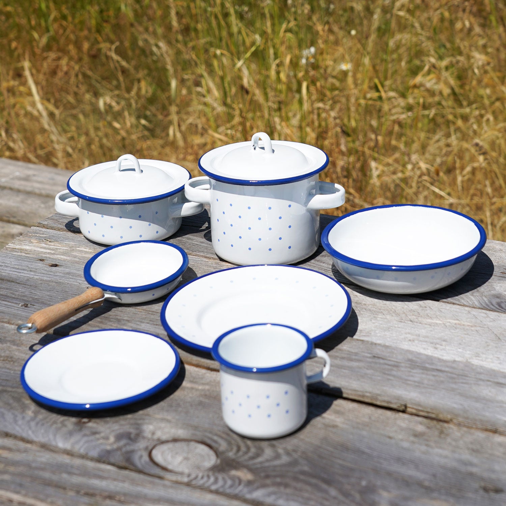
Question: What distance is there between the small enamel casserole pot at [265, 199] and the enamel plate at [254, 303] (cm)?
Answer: 7.7 centimetres.

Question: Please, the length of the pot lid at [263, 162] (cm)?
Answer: 9.4 centimetres.

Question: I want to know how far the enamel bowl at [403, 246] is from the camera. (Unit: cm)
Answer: 68.5 centimetres.

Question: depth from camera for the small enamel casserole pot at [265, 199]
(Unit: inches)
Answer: 25.5 inches.

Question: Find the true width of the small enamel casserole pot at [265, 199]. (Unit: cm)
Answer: 11.3 centimetres.

